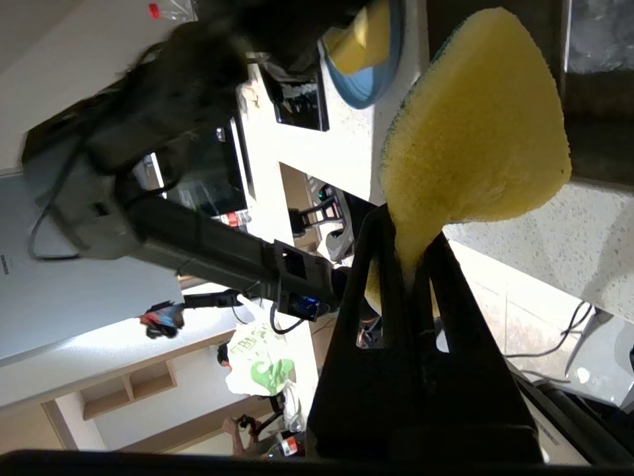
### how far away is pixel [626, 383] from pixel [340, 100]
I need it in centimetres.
98

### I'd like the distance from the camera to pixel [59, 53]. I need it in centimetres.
153

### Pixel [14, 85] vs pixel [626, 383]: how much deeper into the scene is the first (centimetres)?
55

